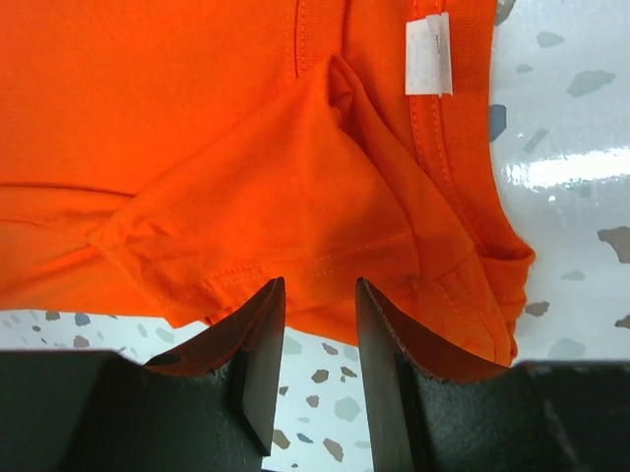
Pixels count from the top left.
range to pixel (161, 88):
18.8 centimetres
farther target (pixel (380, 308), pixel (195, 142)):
Pixel (195, 142)
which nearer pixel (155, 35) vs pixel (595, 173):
Pixel (595, 173)
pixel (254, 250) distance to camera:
20.0 centimetres
